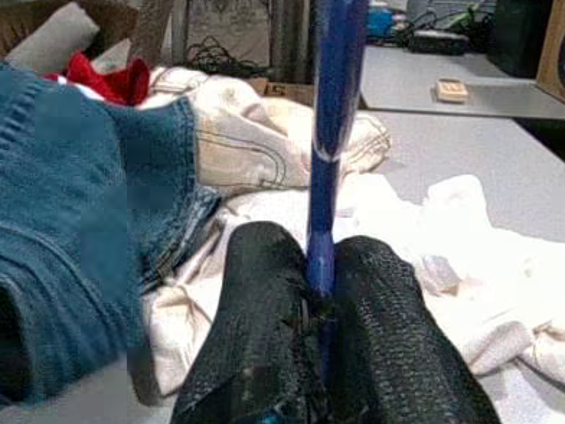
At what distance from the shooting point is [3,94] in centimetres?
28.4

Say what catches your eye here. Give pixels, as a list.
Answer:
- purple bar [342,36]

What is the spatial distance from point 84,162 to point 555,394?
11.14 inches

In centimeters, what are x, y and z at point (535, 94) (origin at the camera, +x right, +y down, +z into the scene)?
(44.7, -20.8, 104.4)

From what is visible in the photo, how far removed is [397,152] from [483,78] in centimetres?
55.4

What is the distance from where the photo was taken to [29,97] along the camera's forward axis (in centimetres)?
28.6

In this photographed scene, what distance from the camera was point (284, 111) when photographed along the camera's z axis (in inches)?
19.87

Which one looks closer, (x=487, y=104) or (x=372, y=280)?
(x=372, y=280)

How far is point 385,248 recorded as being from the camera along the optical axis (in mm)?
93

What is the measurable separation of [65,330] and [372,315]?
0.174 m

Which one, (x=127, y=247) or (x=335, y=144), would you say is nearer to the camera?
(x=335, y=144)

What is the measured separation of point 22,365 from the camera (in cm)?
22.0

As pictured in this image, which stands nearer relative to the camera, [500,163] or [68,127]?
[68,127]

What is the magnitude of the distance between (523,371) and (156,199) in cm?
25.2

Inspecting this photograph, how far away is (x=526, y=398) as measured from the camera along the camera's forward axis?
1.075ft

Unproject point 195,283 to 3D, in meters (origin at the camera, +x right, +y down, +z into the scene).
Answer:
(-0.058, 0.047, 0.385)

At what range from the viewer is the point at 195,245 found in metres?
0.412

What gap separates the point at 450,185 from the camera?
1.175 ft
